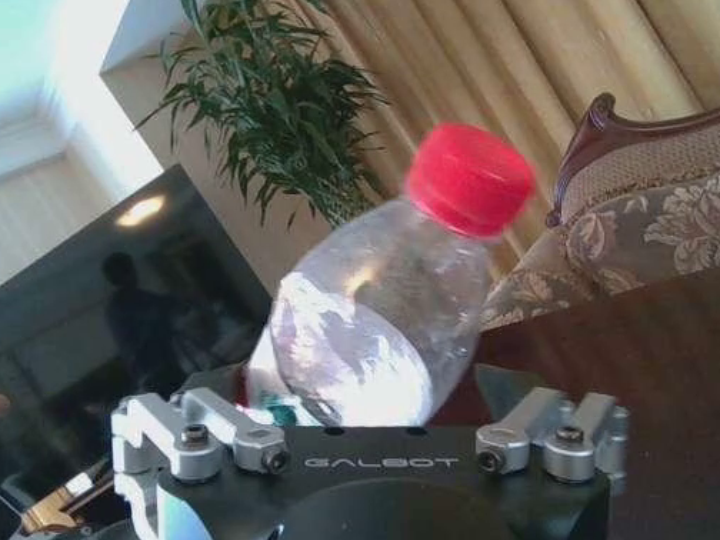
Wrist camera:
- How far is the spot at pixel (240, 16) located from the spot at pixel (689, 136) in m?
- 1.69 m
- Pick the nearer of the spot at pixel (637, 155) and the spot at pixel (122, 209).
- the spot at pixel (637, 155)
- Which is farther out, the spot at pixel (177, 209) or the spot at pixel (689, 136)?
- the spot at pixel (177, 209)
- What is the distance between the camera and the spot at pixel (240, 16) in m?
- 2.23 m
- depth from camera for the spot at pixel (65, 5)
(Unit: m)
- 2.38 m
